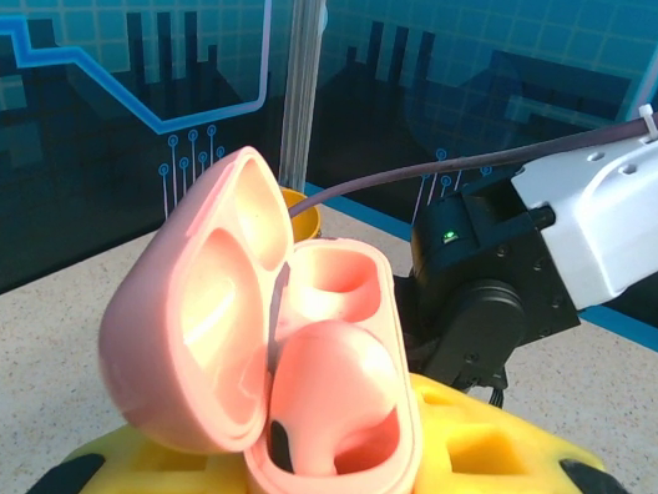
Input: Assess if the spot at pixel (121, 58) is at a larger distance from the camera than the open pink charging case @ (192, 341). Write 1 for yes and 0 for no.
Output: 1
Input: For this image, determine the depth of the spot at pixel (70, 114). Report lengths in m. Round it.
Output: 0.54 m
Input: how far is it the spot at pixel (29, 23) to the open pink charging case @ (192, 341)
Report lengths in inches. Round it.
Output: 22 in
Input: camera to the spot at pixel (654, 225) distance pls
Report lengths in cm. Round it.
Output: 20 cm
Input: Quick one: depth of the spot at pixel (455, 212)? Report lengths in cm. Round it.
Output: 24 cm
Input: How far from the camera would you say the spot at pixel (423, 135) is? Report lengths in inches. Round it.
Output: 30 in
